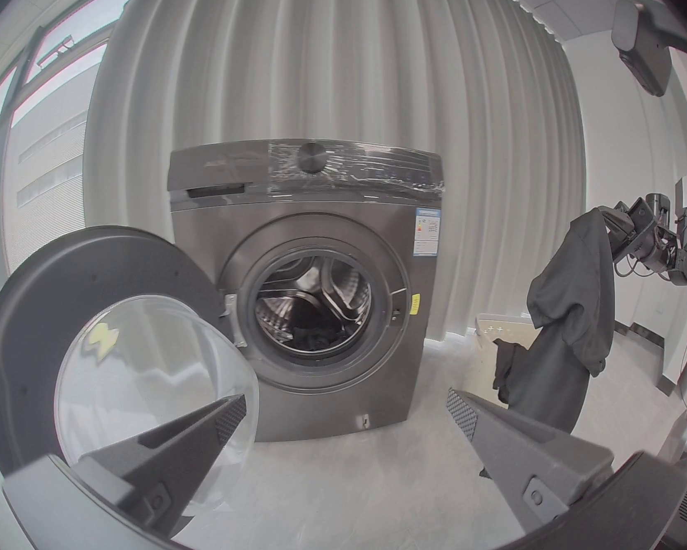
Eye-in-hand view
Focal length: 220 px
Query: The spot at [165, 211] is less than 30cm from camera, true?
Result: no
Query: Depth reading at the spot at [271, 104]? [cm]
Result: around 67.0cm
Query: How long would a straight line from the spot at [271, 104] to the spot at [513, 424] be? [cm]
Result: around 99.0cm
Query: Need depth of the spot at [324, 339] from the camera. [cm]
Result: around 66.8cm
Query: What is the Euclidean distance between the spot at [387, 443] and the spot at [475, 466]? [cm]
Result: around 29.7cm
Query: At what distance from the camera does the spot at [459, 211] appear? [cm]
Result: around 94.9cm
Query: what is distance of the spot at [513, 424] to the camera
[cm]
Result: around 5.3cm
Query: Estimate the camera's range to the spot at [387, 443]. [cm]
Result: around 57.4cm
